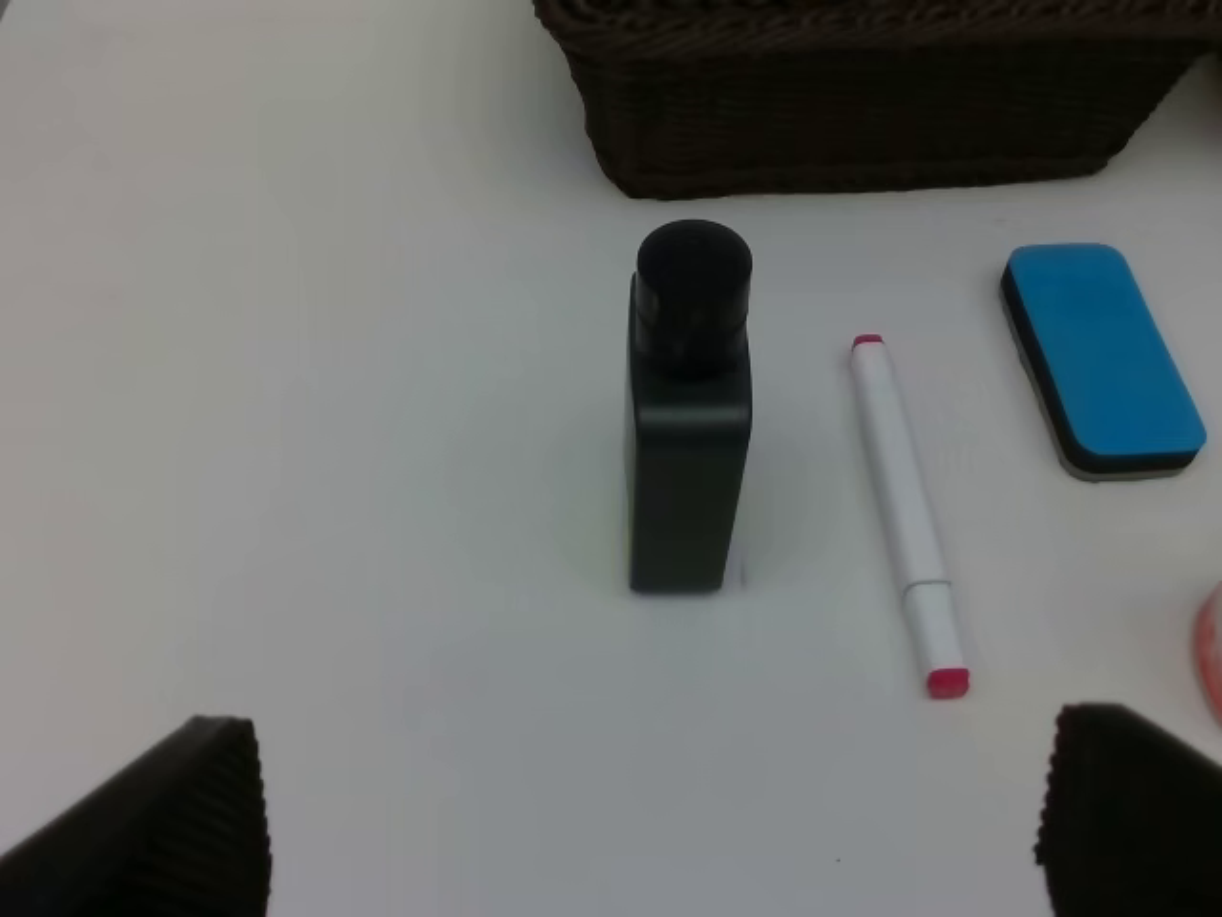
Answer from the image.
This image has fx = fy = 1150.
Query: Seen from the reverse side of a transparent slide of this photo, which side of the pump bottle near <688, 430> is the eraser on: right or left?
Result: left
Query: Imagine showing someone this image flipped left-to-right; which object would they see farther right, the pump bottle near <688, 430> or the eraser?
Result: the pump bottle
